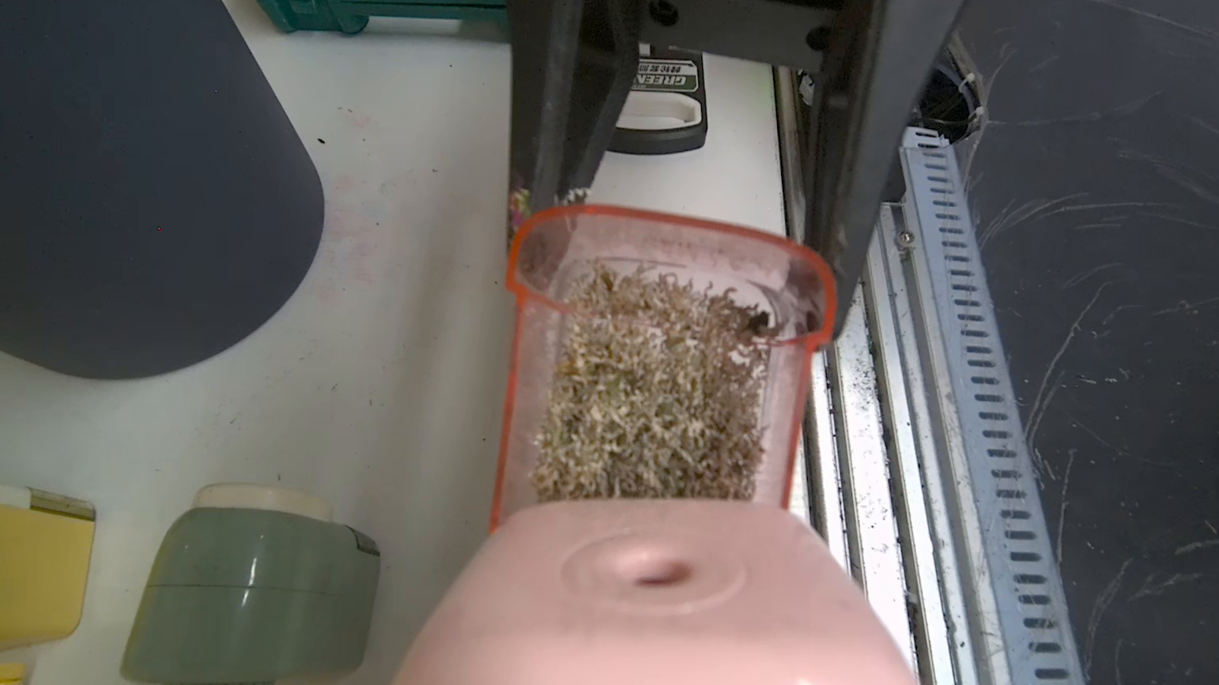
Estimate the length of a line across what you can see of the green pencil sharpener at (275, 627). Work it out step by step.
True size ≈ 8.7 cm
Endpoints: (152, 566), (355, 667)
Size in pixels = √((355 - 152)² + (667 - 566)²) = 227 px
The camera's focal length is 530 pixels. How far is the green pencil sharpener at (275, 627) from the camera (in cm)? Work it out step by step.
Depth = focal length · true size / size in pixels = 530 · 8.7 / 227 = 20.3 cm
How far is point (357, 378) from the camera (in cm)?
30.4
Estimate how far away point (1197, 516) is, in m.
0.305
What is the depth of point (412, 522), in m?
0.277
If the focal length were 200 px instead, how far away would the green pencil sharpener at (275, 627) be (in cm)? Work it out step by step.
Depth = focal length · true size / size in pixels = 200 · 8.7 / 227 = 7.7 cm
